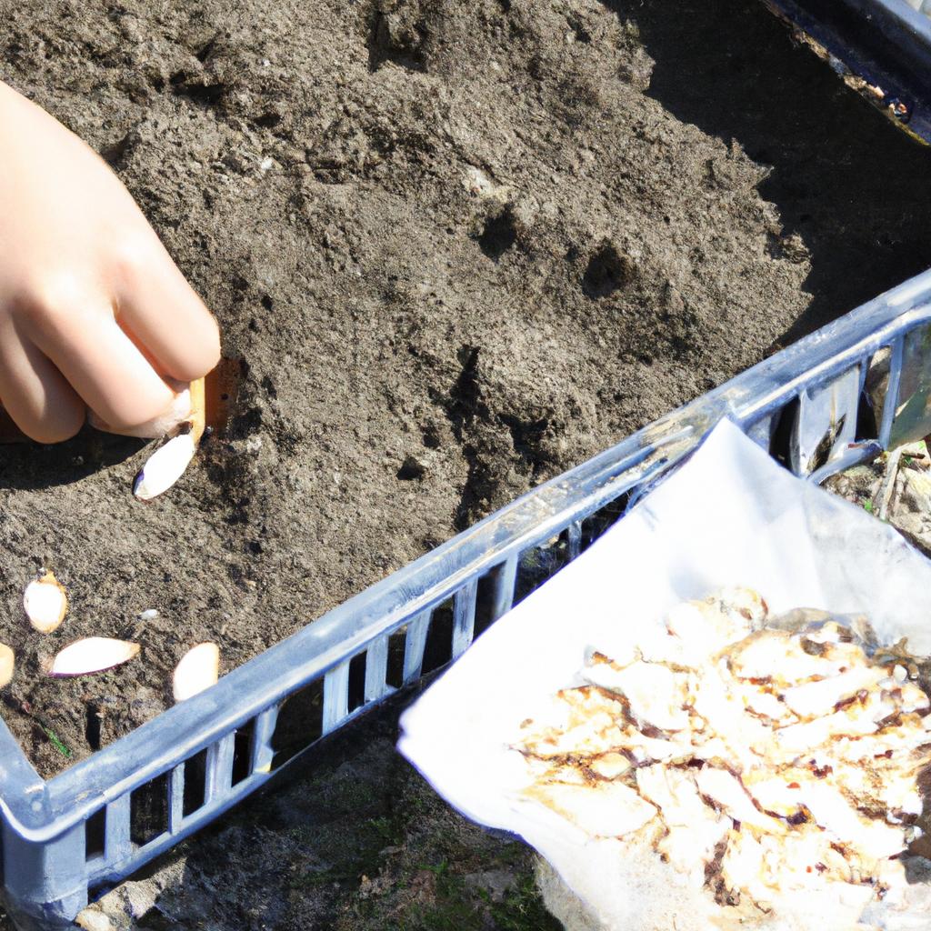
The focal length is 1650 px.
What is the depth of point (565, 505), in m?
0.393
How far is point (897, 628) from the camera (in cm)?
40.0
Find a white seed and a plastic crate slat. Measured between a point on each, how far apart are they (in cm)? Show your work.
White seed: pixel (92, 656), depth ≈ 40.7 cm
Plastic crate slat: pixel (891, 391), depth ≈ 43.7 cm
Gap in the image plane ≈ 21.5 cm
Depth gap = 43.7 − 40.7 = 3.0 cm
Total distance = √(gap in the image plane² + depth gap²) = √(21.5² + 3.0²) = 21.7 cm
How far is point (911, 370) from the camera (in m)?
0.436
